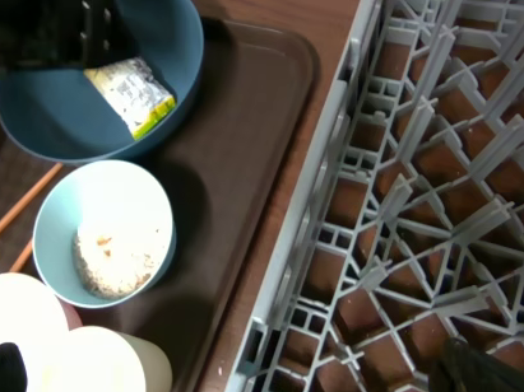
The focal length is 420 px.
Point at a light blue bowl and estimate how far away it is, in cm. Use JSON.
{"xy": [111, 189], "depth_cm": 35.4}
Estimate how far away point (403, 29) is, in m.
0.349
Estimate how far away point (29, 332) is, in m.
0.323
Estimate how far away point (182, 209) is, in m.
0.366
